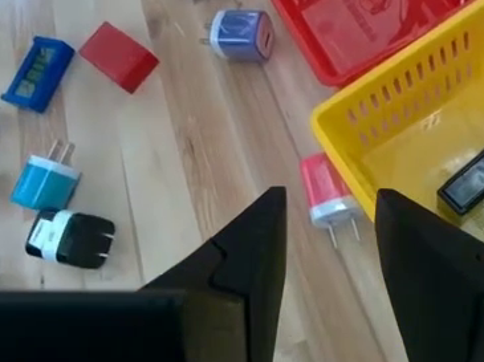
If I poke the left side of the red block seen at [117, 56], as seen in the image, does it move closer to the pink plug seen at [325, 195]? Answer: Yes.
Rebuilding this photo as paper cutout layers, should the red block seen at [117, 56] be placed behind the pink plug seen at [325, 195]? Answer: Yes.
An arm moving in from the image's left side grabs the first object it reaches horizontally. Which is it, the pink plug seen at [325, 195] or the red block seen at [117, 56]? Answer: The red block.
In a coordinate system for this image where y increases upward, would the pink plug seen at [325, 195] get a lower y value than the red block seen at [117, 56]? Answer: Yes.
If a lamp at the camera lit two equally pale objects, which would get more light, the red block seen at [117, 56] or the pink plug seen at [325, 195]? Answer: The pink plug.
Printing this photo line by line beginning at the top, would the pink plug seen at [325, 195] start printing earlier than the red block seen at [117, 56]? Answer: No.
